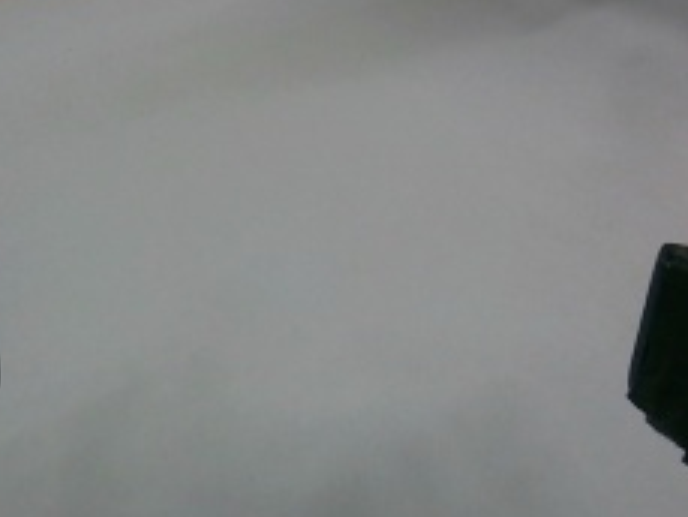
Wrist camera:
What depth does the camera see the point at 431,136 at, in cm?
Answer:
27.6
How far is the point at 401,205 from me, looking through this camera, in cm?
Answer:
24.2
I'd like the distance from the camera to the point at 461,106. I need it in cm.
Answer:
29.4
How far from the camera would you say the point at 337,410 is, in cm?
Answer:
17.8
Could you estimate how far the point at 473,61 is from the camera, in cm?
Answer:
32.6
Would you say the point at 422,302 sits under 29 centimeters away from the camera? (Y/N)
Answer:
Y
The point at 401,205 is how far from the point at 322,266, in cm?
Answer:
4.3
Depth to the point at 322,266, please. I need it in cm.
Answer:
21.6
